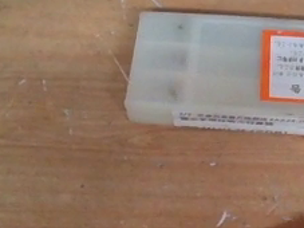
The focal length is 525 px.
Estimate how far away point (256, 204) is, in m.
0.209
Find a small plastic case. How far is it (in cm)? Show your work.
Location: (244, 74)
Edges: (242, 131), (250, 15)
Apparent span = √((250 − 242)² + (131 − 15)²) = 116 px
Actual span ≈ 5.2 cm
Depth = focal length × actual span / apparent span = 525 × 5.2 / 116 = 23.5 cm
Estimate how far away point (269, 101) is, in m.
0.212
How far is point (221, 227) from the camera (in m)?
0.204
